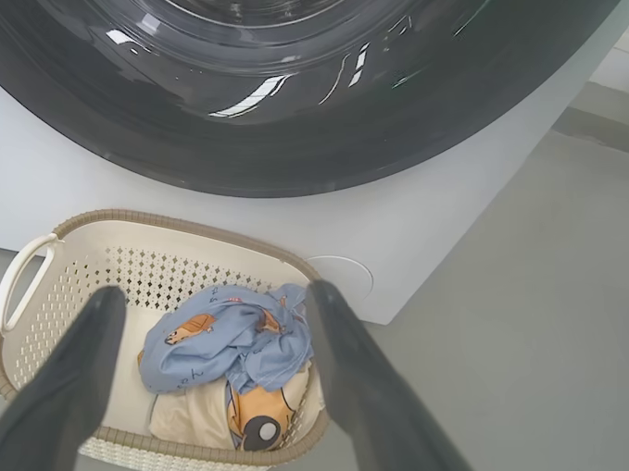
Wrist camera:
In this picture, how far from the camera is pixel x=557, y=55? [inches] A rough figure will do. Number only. 12
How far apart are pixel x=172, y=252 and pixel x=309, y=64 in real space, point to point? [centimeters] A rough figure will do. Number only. 25
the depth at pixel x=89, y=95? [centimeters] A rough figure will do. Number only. 31
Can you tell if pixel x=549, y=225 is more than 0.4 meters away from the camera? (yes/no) yes
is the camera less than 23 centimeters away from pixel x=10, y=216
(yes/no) no
